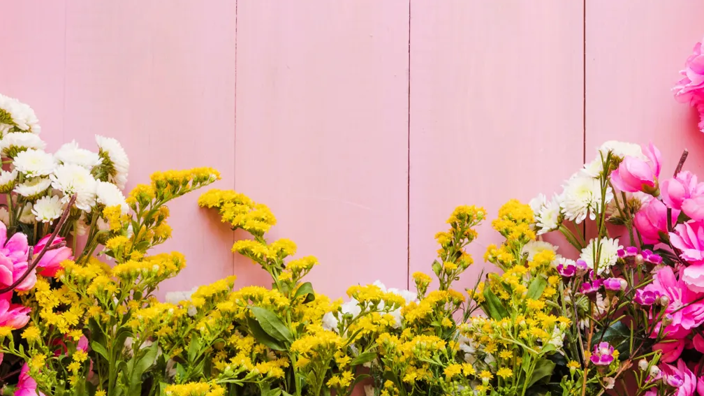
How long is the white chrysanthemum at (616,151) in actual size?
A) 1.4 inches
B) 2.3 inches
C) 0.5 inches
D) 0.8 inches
A
